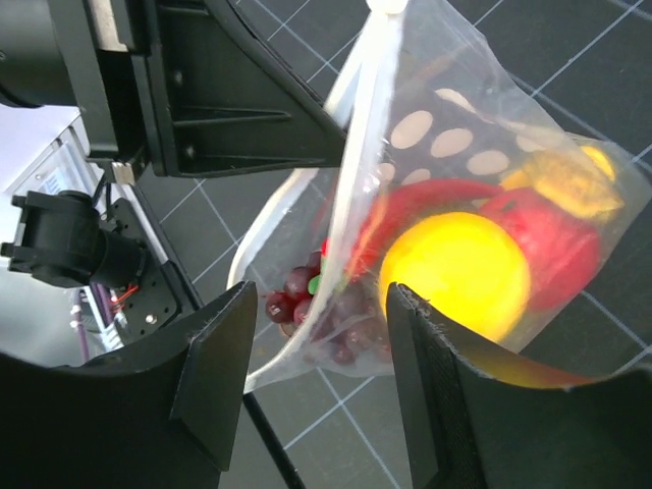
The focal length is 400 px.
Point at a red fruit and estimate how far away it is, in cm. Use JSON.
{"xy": [279, 306], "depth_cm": 25.2}
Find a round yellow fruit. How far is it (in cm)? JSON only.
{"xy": [455, 259], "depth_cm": 19.6}
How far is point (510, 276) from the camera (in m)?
0.193
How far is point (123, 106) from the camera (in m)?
0.141
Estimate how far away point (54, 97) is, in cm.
14.3
